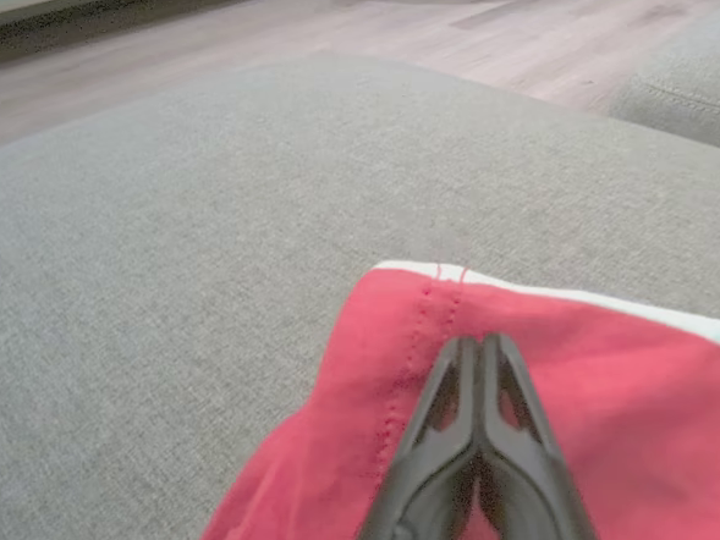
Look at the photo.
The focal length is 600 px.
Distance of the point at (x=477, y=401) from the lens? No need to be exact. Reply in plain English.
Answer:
Roughly 8 centimetres.
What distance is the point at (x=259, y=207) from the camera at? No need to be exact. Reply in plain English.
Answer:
I'd say 29 centimetres.
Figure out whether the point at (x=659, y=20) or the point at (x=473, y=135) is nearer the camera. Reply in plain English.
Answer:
The closer one is the point at (x=473, y=135).
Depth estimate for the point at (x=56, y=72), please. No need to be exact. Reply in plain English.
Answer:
That's 180 centimetres.
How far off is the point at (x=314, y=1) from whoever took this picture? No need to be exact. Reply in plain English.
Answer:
216 centimetres.
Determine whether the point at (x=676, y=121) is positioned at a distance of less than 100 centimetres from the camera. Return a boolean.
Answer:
True
